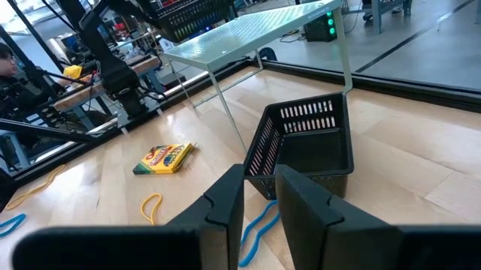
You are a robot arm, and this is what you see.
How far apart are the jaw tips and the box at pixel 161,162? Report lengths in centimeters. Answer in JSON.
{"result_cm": 36.3}
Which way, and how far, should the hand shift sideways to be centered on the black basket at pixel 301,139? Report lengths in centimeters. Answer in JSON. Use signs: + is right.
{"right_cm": 8.0}
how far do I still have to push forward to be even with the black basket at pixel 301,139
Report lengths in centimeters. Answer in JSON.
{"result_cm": 23.8}
